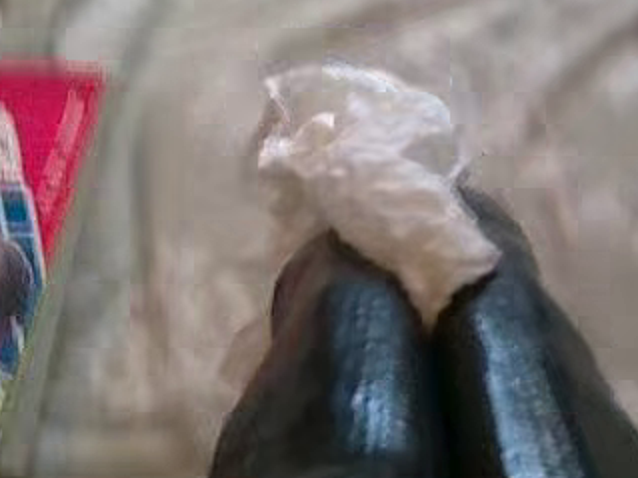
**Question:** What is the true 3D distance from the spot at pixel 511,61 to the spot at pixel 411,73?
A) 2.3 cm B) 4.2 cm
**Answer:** B

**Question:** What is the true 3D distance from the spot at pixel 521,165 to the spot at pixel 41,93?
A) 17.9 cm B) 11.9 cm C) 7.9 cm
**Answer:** A

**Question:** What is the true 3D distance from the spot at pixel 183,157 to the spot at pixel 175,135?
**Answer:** 1.1 cm

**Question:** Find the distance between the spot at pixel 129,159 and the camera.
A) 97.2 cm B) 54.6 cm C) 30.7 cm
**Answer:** C

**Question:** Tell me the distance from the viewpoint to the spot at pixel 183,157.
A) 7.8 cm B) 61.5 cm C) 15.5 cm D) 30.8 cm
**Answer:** D

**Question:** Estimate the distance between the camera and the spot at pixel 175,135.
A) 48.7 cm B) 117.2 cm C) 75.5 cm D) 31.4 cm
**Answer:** D

